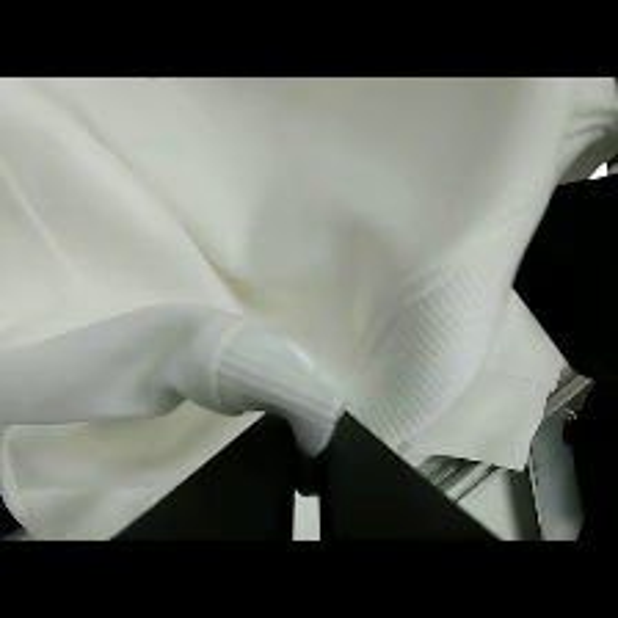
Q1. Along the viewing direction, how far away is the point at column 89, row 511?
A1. 260 millimetres

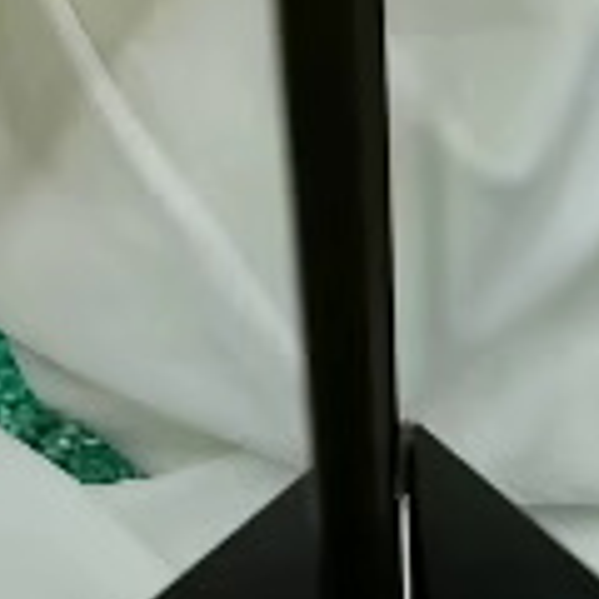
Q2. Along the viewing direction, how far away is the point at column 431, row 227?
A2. 253 millimetres

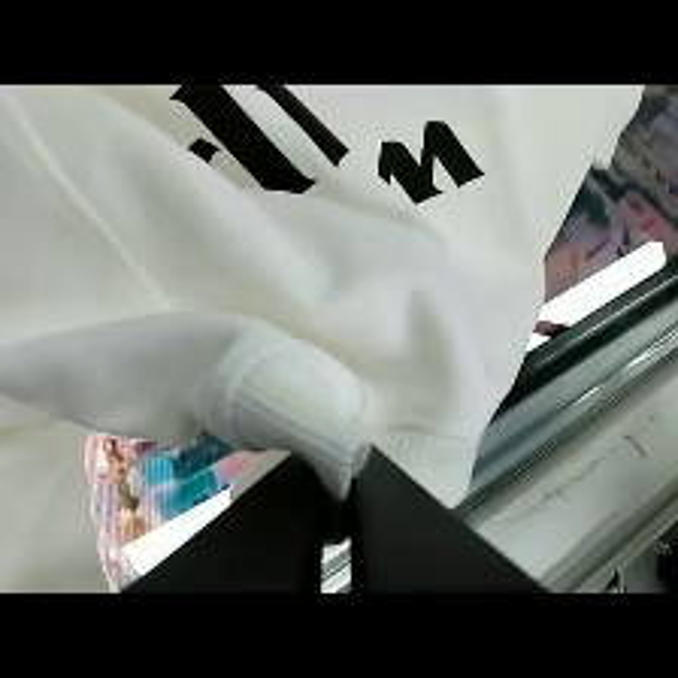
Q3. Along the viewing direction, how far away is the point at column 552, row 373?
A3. 415 millimetres

